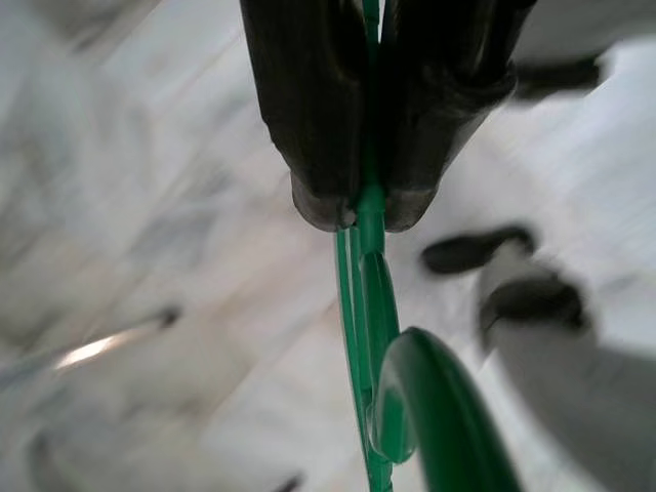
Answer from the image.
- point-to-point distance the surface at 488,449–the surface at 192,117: 73.8 cm
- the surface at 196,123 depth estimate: 69.4 cm
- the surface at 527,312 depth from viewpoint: 30.1 cm
